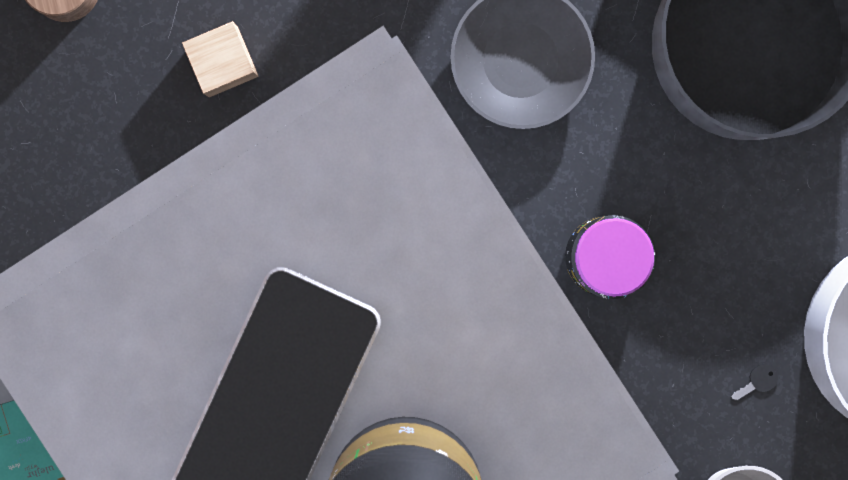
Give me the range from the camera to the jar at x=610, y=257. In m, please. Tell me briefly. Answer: About 1.61 m.
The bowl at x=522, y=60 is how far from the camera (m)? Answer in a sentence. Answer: It's 1.70 m away.
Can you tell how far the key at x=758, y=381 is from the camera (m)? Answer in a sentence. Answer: The depth is 1.70 m.
